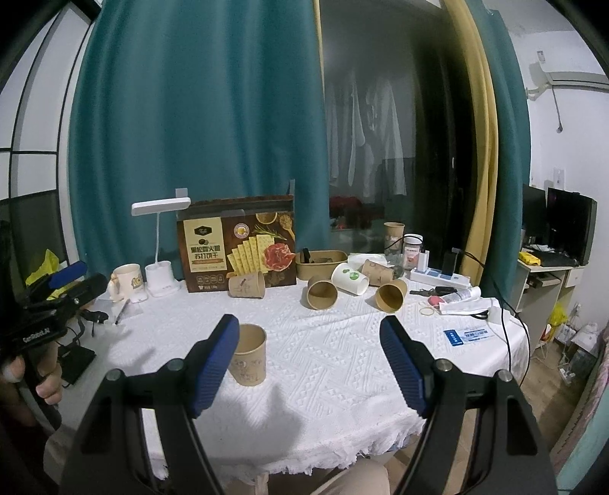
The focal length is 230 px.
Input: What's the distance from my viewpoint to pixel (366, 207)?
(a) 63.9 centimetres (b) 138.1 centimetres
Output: b
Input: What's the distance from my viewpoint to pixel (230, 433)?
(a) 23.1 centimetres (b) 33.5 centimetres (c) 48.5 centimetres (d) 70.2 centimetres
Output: a
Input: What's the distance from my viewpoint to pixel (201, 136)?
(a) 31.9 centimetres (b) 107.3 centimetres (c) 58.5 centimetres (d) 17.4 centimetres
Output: c
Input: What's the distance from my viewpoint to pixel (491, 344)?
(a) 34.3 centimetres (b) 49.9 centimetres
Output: a
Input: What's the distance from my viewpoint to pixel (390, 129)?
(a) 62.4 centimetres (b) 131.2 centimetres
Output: b
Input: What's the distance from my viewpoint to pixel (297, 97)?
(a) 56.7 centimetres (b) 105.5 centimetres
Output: a
